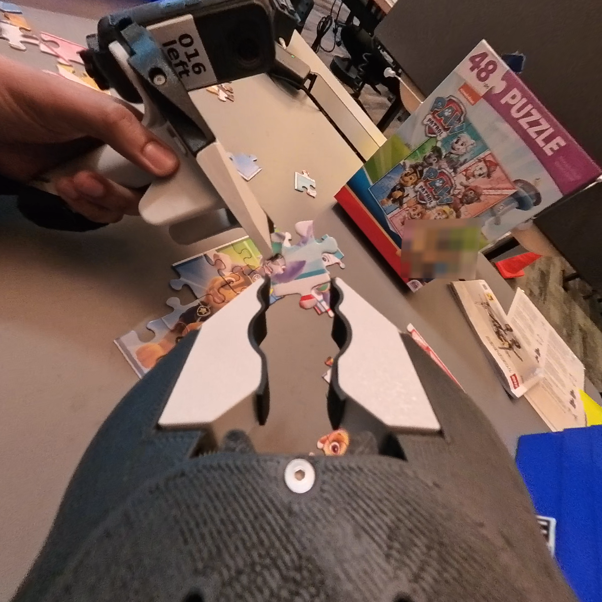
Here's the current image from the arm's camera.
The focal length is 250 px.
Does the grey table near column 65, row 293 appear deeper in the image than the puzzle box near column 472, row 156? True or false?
False
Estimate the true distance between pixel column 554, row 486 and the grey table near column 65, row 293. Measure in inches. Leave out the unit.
19.2
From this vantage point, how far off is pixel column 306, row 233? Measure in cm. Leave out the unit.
15.0
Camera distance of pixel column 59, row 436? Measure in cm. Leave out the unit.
14.8
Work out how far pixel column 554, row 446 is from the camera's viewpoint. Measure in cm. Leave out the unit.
30.2
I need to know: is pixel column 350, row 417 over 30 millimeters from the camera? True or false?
True
